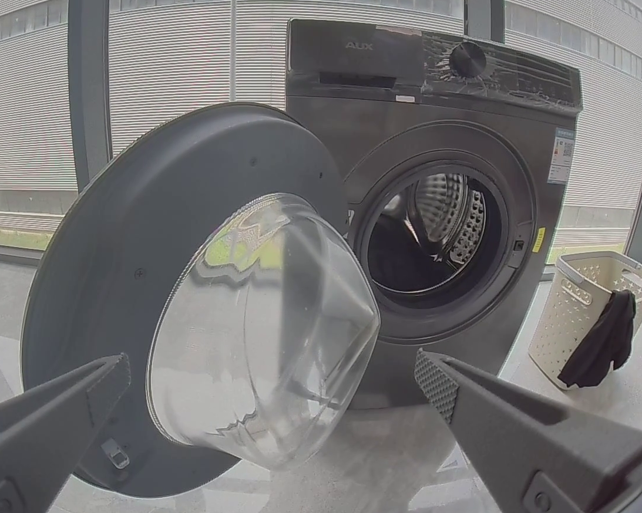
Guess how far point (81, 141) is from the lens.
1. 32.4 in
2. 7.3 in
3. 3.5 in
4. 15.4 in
1
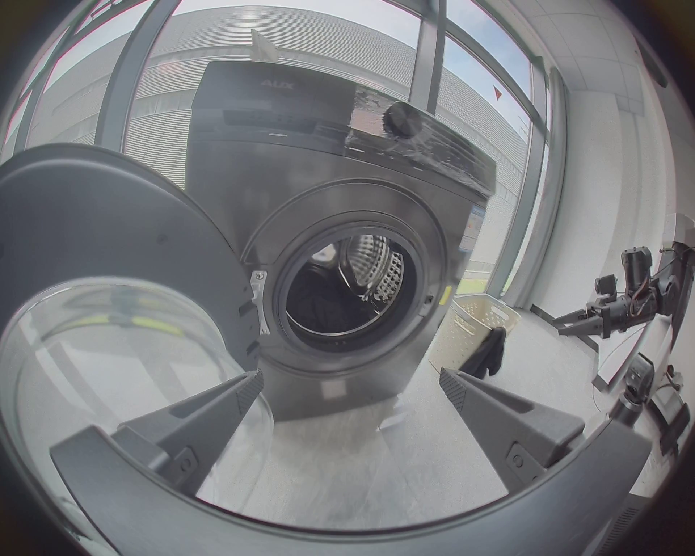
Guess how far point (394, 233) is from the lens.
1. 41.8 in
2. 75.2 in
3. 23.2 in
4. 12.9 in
4
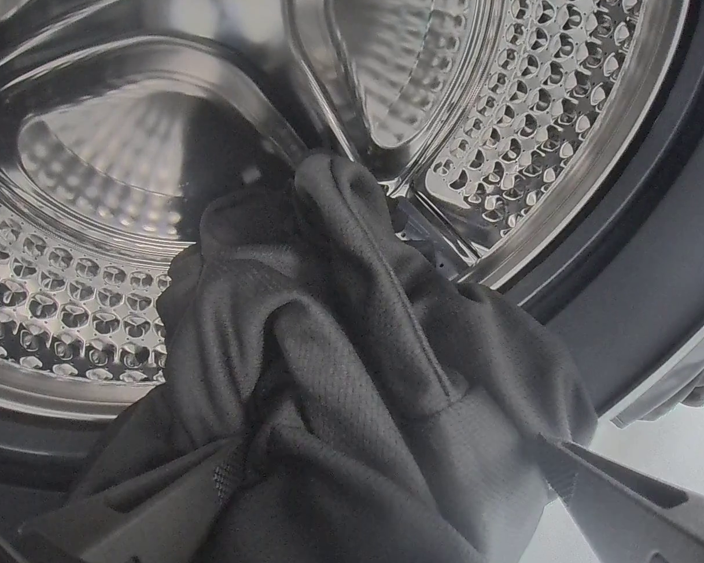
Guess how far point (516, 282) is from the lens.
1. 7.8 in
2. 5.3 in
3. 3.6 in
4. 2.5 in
2
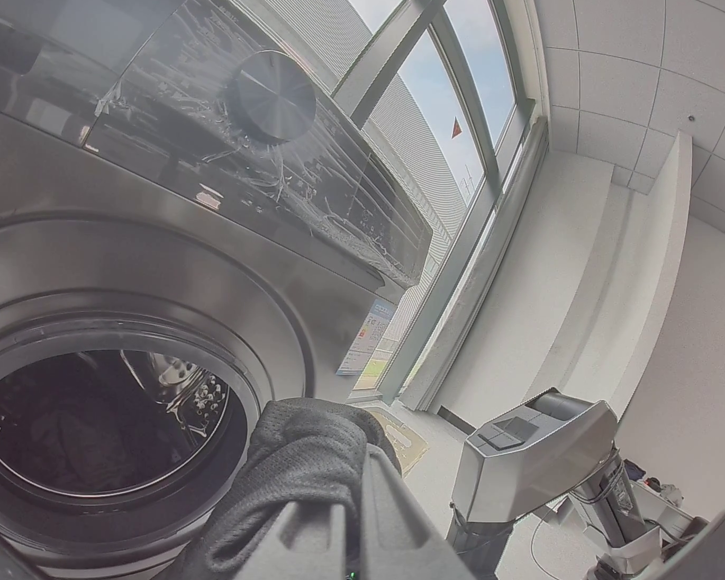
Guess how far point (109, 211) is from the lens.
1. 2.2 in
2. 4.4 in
2
